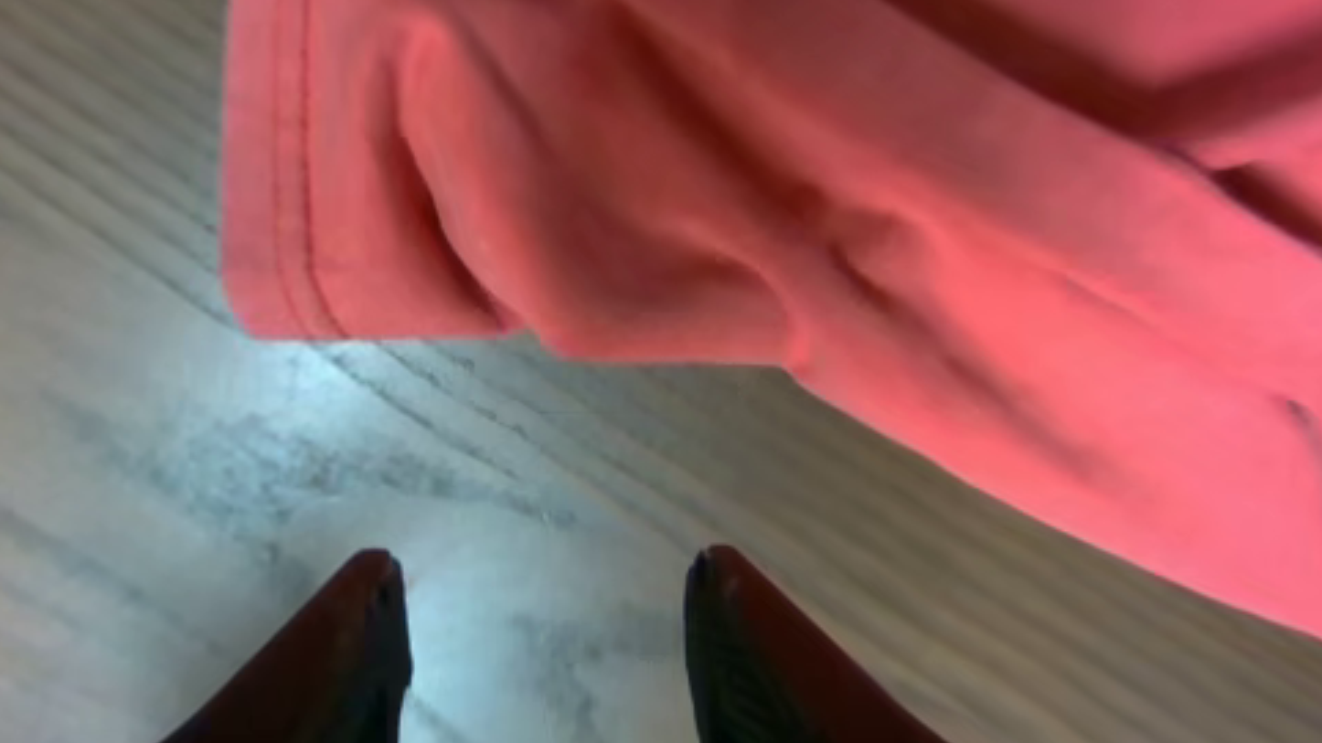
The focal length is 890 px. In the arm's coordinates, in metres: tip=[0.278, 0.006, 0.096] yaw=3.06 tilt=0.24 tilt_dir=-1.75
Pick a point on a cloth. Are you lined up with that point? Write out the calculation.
Cloth: pixel (865, 86)
Going straight down, the gripper lands at: (533, 350)
Error right in the image ≈ 0.069 m
Error up in the image ≈ 0.053 m
Image right, in the arm's axes = (cos(yaw), sin(yaw)) = (cos(3.06), sin(3.06)) = (-0.997, 0.082)
Image up, in the arm's axes = (-sin(yaw), cos(yaw)) = (-0.082, -0.997)
Move = error right · image right + error up · image up = 0.069 · (-0.997, 0.082) + 0.053 · (-0.082, -0.997) = (-0.073, -0.047) m
New position = tip + move = (0.278, 0.006) + (-0.073, -0.047) = (0.205, -0.041) m
Length of the move = √((-0.073)² + (-0.047)²) = 0.087 m
Lined up (within 0.02 m)? 0.087 ≥ 0.02, so no
